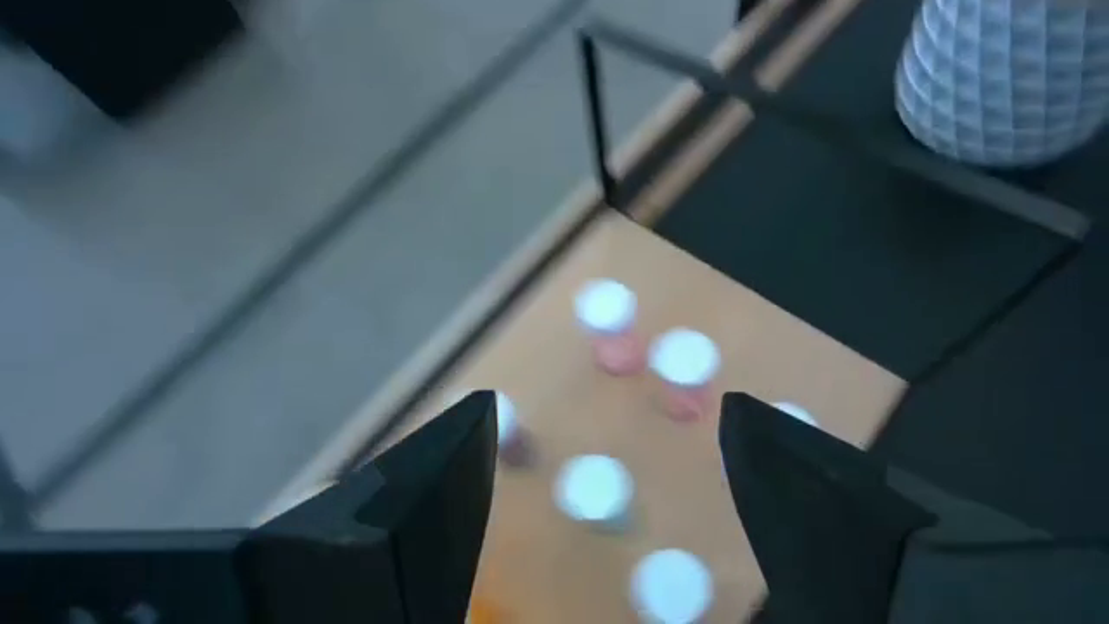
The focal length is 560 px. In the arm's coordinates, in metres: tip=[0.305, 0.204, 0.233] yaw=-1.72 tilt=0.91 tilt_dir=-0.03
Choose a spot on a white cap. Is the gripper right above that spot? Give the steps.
White cap: pixel (671, 579)
Going straight down, the gripper lands at: (642, 558)
Gap right in the picture ~ 0.012 m
Gap up in the picture ~ -0.016 m
Picture right, in the arm's axes = (cos(yaw), sin(yaw)) = (cos(-1.72), sin(-1.72)) = (-0.149, -0.989)
Picture up, in the arm's axes = (-sin(yaw), cos(yaw)) = (0.989, -0.149)
Move = gap right * picture right + gap up * picture up = 0.012 * (-0.149, -0.989) + (-0.016) * (0.989, -0.149) = (-0.018, -0.009) m
Target = tip + move = (0.305, 0.204) + (-0.018, -0.009) = (0.287, 0.195) m
Distance to move = sqrt((-0.018)**2 + (-0.009)**2) = 0.02012 m
Lined up (within 0.02 m)? 0.02012 >= 0.02, so no
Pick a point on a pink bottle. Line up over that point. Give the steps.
Pink bottle: pixel (607, 300)
Going straight down, the gripper lands at: (642, 558)
Gap right in the picture ~ -0.006 m
Gap up in the picture ~ 0.102 m
Picture right, in the arm's axes = (cos(yaw), sin(yaw)) = (cos(-1.72), sin(-1.72)) = (-0.149, -0.989)
Picture up, in the arm's axes = (-sin(yaw), cos(yaw)) = (0.989, -0.149)
Move = gap right * picture right + gap up * picture up = -0.006 * (-0.149, -0.989) + 0.102 * (0.989, -0.149) = (0.102, -0.009) m
Target = tip + move = (0.305, 0.204) + (0.102, -0.009) = (0.407, 0.195) m
Distance to move = sqrt(0.102**2 + (-0.009)**2) = 0.102 m
Lined up already (within 0.02 m)? 0.102 >= 0.02, so no
